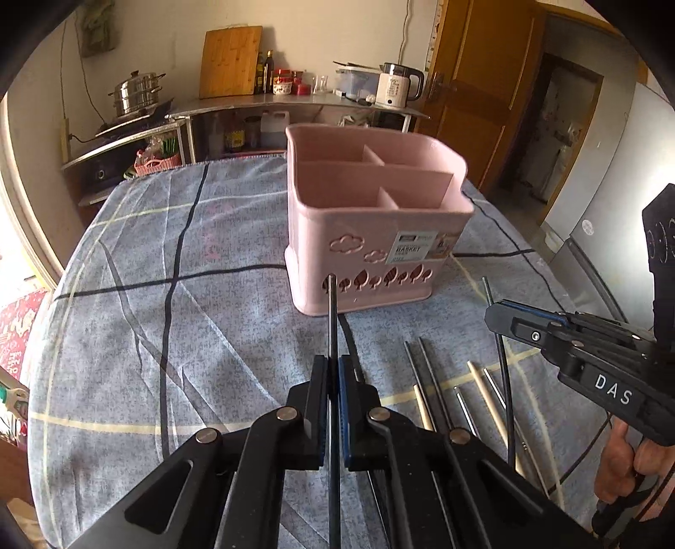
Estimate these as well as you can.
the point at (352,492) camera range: 0.143 metres
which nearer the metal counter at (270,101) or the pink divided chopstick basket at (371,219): the pink divided chopstick basket
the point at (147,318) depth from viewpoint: 0.201 metres
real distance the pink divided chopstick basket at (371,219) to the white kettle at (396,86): 1.147 metres
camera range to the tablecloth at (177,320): 0.207 metres
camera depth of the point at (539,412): 0.183 metres
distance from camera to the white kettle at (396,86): 0.853 metres
